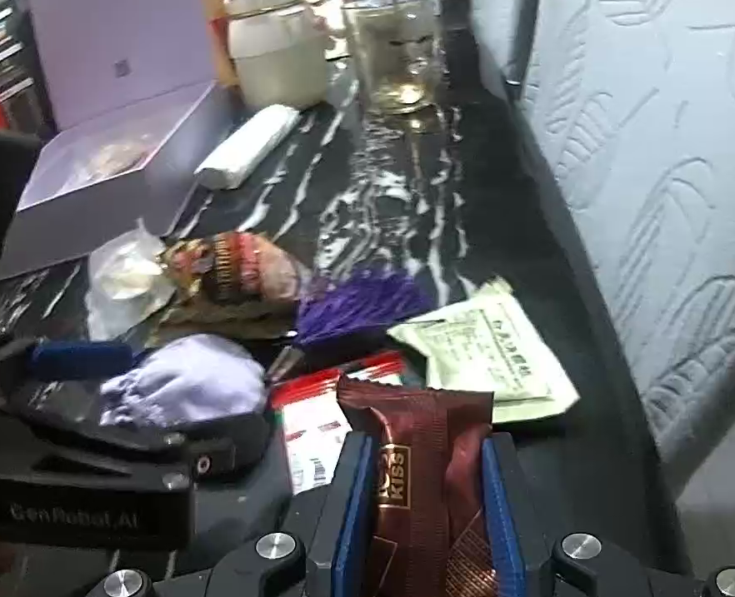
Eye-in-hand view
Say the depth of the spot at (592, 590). 62mm
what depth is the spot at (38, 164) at 476mm
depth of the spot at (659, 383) 233mm
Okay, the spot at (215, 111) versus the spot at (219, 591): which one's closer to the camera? The spot at (219, 591)
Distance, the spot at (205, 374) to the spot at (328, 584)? 147mm
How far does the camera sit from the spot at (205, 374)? 203mm
